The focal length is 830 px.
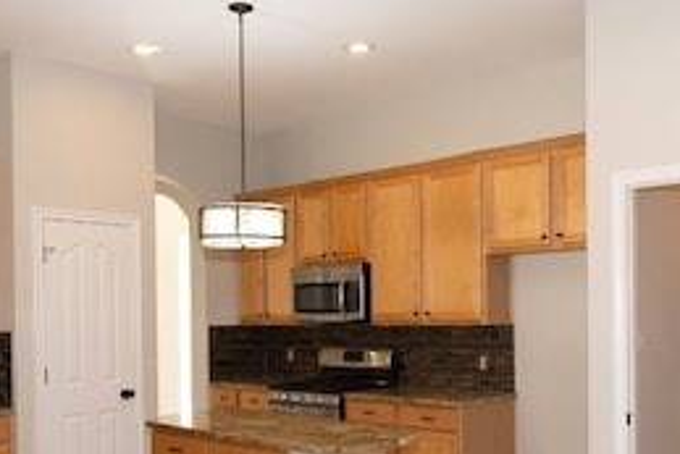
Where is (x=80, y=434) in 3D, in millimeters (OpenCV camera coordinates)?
(-1653, 1327, 5186)

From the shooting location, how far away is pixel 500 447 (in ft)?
17.7

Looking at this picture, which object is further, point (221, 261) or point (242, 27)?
point (221, 261)

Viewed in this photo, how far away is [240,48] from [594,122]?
2.18m

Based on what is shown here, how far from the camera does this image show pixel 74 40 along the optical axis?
16.2ft

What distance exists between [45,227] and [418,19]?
8.44ft

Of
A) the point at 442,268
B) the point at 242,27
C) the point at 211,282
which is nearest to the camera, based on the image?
the point at 242,27

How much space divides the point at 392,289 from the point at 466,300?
625 millimetres

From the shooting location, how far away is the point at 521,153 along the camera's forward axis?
5239mm

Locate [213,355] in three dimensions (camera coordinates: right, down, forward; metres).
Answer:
(-1.07, 1.10, 6.96)

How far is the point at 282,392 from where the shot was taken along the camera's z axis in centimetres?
604

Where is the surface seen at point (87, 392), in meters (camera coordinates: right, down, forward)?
(-1.62, 1.07, 5.27)

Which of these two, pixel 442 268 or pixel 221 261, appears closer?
pixel 442 268

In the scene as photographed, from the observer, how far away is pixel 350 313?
602 cm

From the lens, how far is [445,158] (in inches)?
228

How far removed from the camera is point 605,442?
3.96 m

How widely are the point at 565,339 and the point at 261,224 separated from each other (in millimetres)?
2326

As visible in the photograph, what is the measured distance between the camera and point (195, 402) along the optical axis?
7039 millimetres

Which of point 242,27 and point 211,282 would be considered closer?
point 242,27

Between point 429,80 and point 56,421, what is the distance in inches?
133

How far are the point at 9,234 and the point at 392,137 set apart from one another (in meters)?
2.89

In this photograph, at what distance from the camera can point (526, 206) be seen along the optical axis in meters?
5.20

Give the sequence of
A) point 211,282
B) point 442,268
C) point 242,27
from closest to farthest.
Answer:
1. point 242,27
2. point 442,268
3. point 211,282
